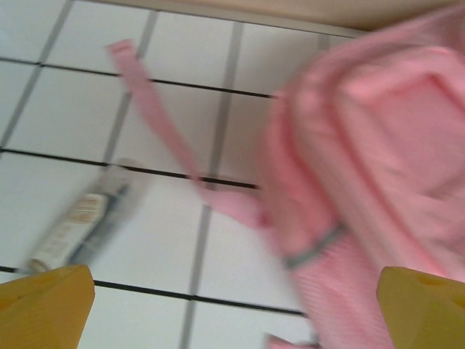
If the aim is to nudge the thin pink strap at 157,120 so it ends up nearer the little tube at 83,222, should the gripper contact the thin pink strap at 157,120 on its left or right side from the camera's perspective?
[A] right [B] left
Answer: [A] right
Is the strip of image to the left of the little tube at 83,222 wider than the strip to its right?
[A] yes [B] no
Answer: [B] no
Scanning the photo from top to bottom, do you reach the little tube at 83,222 after the thin pink strap at 157,120?
[A] no [B] yes
Answer: [B] yes
To drag a selection box from the center of the little tube at 83,222 to the center of the thin pink strap at 157,120 in top-origin pixel coordinates, would the y displacement be negative or positive?
[A] positive [B] negative
Answer: [B] negative
